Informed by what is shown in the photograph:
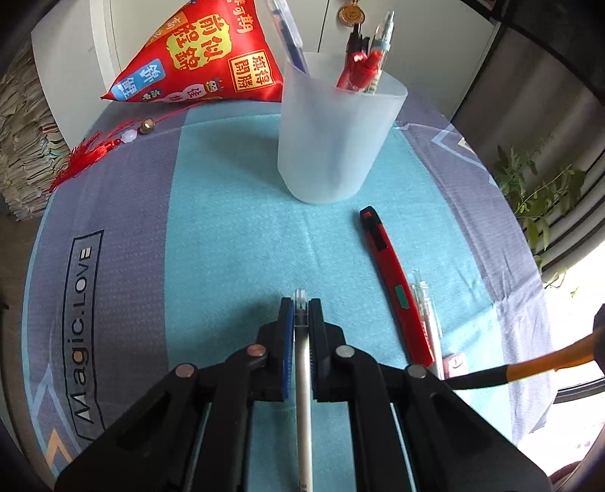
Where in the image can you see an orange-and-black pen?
(529, 365)

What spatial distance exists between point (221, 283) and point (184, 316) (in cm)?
3.1

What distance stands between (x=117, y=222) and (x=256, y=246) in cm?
12.0

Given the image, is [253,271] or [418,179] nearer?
[253,271]

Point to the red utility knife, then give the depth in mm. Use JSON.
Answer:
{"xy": [393, 280], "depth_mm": 145}

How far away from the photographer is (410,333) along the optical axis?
13.1 centimetres

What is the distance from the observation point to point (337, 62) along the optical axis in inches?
4.82

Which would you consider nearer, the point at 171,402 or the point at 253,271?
the point at 171,402

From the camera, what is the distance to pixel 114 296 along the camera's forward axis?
0.382 ft

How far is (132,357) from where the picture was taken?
0.102m

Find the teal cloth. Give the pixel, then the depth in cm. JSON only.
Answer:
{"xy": [235, 235], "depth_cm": 15.2}

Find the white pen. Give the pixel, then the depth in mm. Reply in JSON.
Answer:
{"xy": [303, 363], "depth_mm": 109}

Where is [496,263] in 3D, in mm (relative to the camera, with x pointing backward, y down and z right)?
(-176, 16, 196)

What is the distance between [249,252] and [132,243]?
0.298 ft

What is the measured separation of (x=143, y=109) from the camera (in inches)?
8.36

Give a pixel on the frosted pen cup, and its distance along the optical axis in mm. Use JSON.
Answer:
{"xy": [333, 129], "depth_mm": 113}

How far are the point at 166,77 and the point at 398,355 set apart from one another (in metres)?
0.307

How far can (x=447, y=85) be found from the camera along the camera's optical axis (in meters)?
0.508

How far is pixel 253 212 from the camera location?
0.162 m

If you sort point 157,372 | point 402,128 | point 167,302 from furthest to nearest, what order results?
point 402,128 → point 167,302 → point 157,372

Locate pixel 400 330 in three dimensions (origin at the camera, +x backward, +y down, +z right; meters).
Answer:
(-0.136, 0.055, 0.064)

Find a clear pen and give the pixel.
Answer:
(425,310)

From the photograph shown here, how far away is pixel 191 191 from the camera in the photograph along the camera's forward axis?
163 millimetres
